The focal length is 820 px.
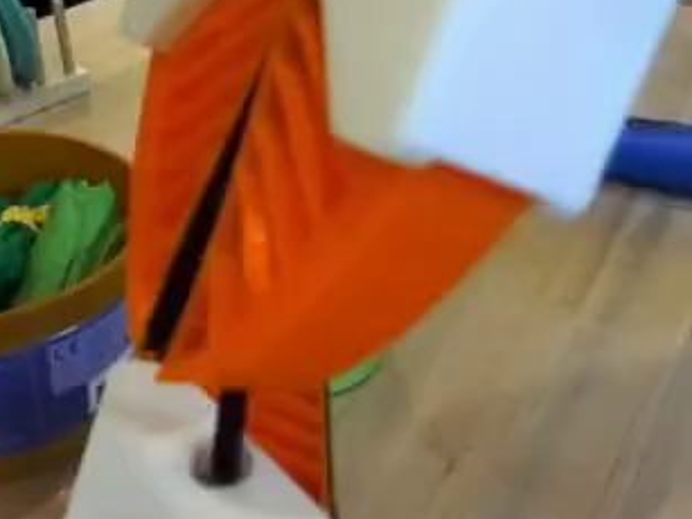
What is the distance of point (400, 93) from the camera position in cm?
10.2

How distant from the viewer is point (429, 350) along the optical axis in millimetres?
425

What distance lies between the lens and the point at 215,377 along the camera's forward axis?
5.09 inches

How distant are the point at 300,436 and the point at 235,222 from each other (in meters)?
0.04

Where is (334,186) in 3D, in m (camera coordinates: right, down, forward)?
(-0.002, -0.010, 0.117)

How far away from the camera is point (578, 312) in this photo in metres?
0.46

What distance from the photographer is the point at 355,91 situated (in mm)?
108

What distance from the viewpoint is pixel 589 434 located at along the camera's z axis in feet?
1.27

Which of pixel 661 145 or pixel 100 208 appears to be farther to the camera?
pixel 661 145

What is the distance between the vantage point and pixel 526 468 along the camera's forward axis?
0.37 m

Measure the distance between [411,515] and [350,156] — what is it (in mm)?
260

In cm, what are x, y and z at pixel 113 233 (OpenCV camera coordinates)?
(-9.6, -1.1, 33.9)

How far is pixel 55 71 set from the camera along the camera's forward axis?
65.2cm

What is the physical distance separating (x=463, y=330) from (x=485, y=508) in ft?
0.37

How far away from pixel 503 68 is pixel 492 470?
29.2cm

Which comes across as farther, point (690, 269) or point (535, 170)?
point (690, 269)

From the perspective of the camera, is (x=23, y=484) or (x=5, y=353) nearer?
(x=5, y=353)
